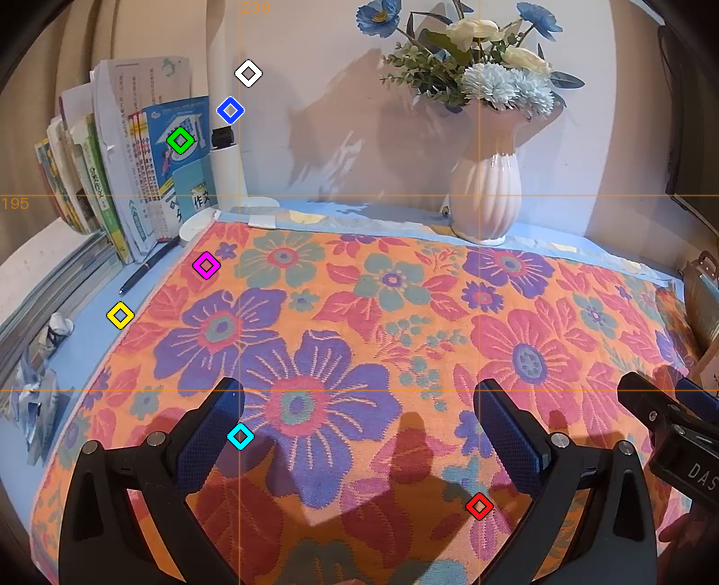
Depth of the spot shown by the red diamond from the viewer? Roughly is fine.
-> 4 inches
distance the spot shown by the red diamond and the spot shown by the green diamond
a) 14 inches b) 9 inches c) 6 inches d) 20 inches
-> d
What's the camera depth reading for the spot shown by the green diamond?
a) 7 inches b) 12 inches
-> b
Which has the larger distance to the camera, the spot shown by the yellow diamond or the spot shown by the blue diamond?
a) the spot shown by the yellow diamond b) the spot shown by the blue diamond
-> b
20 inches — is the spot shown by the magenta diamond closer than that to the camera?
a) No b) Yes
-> b
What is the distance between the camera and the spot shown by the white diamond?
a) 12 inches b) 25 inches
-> a
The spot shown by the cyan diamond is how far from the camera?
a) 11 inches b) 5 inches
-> b
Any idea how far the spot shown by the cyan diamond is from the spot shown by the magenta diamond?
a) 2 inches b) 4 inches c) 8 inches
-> c
